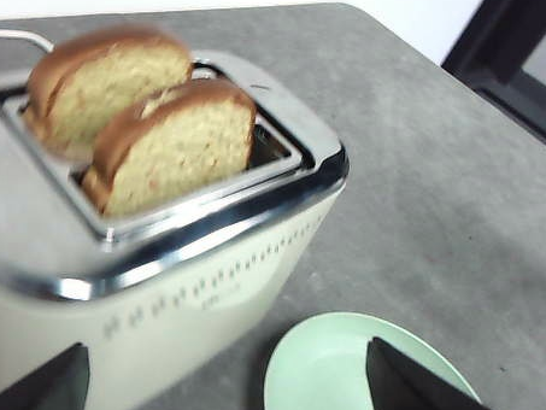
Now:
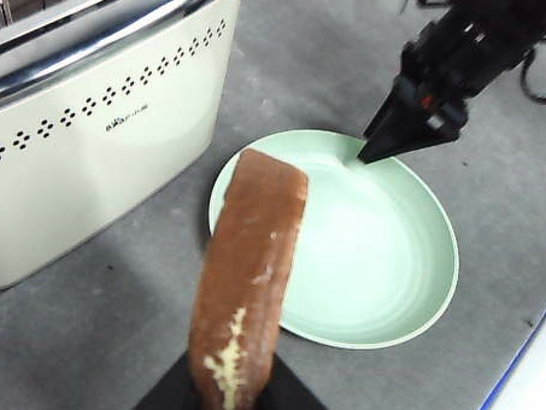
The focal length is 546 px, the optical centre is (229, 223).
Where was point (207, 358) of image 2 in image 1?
moved
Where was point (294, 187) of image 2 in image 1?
moved
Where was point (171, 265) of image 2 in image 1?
out of view
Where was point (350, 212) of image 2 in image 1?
hidden
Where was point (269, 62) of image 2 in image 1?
[318, 237]
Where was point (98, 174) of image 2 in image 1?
[177, 345]
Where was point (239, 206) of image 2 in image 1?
moved
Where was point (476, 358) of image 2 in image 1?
out of view
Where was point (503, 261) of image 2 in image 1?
out of view
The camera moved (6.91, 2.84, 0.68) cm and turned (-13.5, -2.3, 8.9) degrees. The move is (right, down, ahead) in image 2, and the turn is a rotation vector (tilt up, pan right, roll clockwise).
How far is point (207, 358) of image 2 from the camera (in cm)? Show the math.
Same point in image 1: it moved, so can't triangulate
Estimated depth ≈ 9.3 cm
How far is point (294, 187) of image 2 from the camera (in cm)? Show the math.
Same point in image 1: it moved, so can't triangulate
Estimated depth ≈ 10.7 cm
